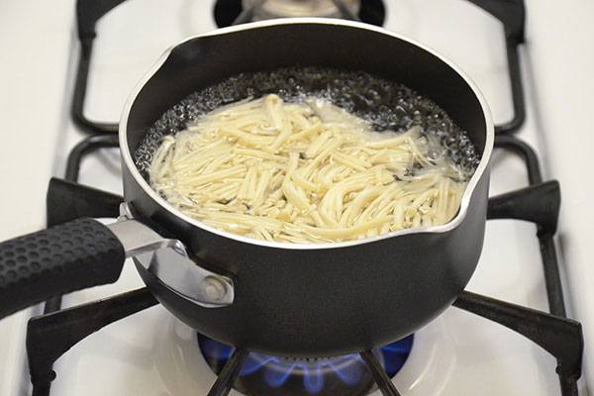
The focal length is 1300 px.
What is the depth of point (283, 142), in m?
0.704
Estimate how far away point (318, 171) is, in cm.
68.1
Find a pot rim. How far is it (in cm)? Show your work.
Pixel: (309, 247)
Endpoints: (119, 128), (490, 148)
Size in pixels = sqrt((490 - 119)^2 + (148 - 128)^2) = 372 px
Real size: about 17.0 cm
Depth = focal length * real size / size in pixels = 1300 * 17.0 / 372 = 59.4 cm
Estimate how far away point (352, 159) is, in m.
0.691
